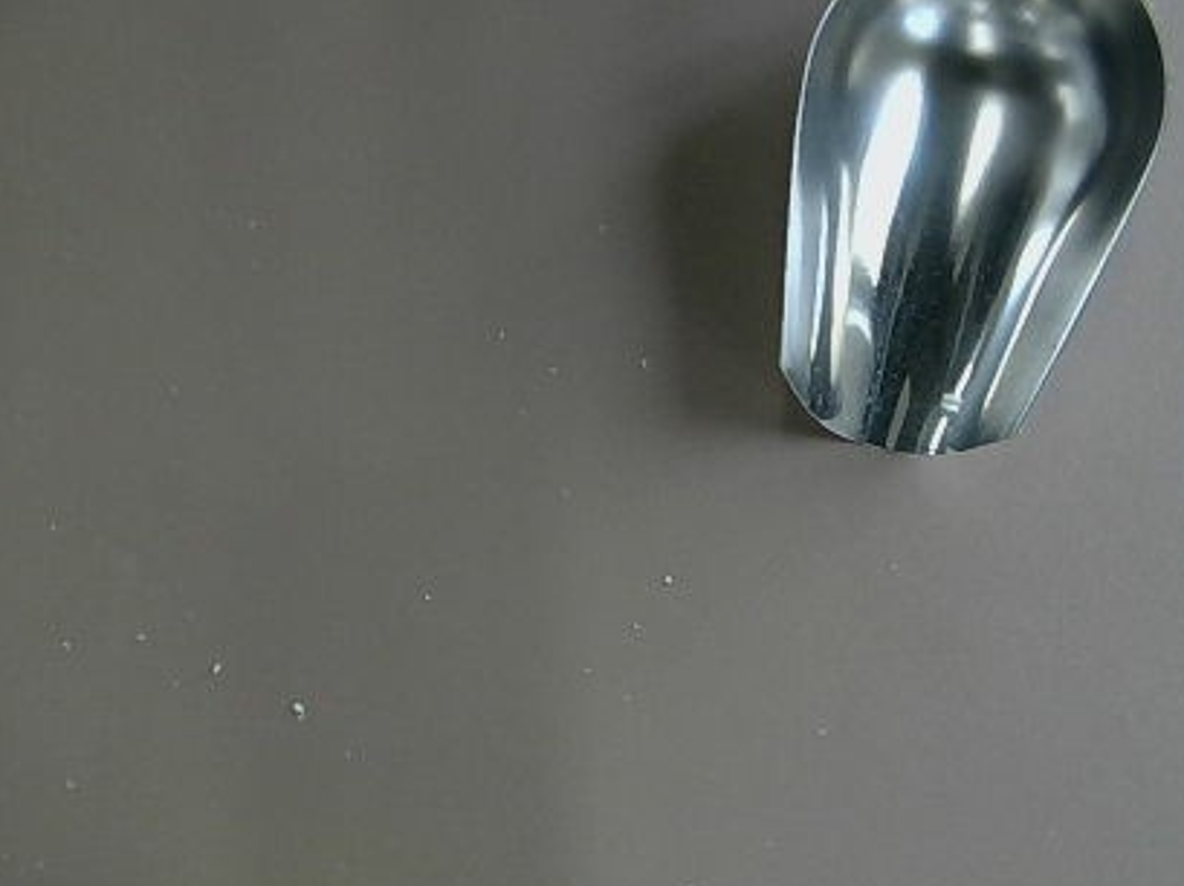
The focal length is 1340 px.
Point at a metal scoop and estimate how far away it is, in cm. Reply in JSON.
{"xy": [979, 108], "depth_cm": 37.4}
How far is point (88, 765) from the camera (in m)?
0.388
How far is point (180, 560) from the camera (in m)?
0.392
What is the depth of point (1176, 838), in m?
0.375
